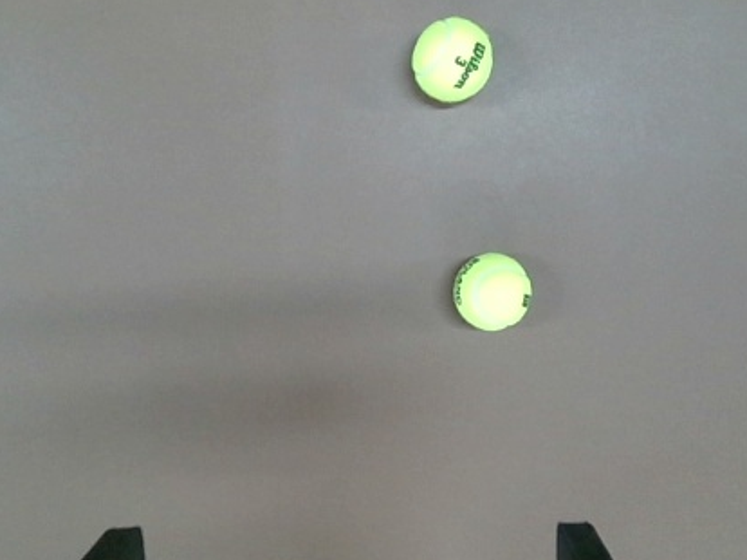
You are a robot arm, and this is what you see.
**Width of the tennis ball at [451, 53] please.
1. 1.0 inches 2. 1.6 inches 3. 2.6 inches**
3.

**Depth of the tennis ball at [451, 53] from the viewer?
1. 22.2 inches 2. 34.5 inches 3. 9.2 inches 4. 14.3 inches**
1.

